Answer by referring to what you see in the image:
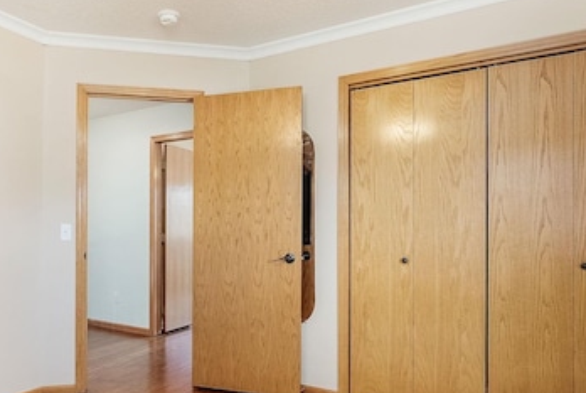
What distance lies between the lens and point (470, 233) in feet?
9.04

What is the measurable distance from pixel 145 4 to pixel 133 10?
0.38ft

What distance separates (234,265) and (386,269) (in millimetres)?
968

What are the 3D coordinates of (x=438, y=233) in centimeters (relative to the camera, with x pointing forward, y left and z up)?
(282, -80, -23)

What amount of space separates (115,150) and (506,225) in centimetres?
378

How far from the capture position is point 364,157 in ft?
9.91

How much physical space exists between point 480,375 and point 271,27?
2.40 meters

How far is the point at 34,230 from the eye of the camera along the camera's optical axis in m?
2.73

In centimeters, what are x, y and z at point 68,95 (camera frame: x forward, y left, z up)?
(289, 152, 68)

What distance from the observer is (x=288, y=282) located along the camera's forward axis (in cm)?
297

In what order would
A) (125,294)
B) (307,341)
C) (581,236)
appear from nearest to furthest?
(581,236)
(307,341)
(125,294)

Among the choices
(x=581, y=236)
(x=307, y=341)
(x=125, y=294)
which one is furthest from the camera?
(x=125, y=294)

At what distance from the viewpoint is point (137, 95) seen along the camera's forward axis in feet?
10.1

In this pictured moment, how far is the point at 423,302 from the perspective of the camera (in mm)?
2829

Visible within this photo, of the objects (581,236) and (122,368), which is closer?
(581,236)

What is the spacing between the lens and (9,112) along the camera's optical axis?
2590 millimetres

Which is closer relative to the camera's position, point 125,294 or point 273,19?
point 273,19

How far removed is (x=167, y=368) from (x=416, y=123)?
2.54m

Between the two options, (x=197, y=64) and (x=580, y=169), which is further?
(x=197, y=64)

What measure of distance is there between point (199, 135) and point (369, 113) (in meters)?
1.14

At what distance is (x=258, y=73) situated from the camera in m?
3.36

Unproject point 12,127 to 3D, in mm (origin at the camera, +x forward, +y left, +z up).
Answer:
(2610, 1753, 436)

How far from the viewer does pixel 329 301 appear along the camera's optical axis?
120 inches
